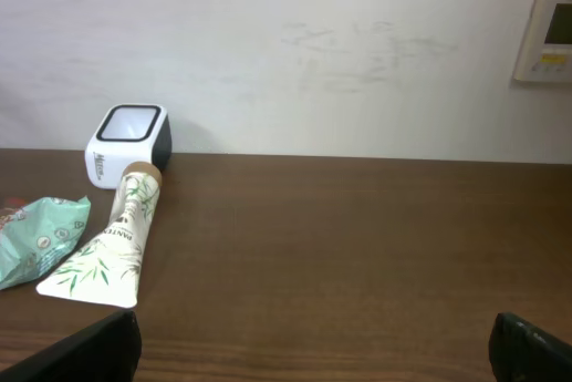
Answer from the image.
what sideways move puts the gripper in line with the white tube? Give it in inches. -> 7.5 in to the left
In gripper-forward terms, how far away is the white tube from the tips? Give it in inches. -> 7.1 in
